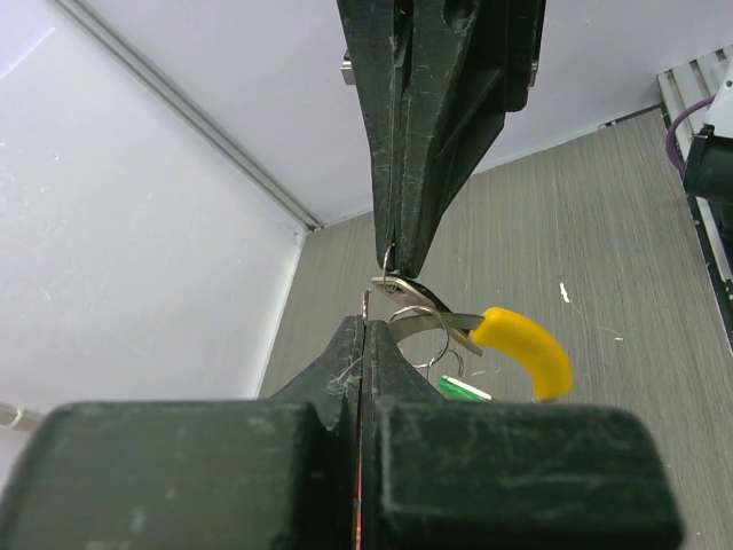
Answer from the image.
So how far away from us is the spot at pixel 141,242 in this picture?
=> approximately 29 inches
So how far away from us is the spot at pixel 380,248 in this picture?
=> approximately 6 inches
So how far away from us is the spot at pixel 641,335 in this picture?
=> approximately 19 inches
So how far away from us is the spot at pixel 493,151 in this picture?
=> approximately 32 inches
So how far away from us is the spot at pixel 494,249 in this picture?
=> approximately 27 inches
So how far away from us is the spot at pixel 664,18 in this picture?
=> approximately 24 inches
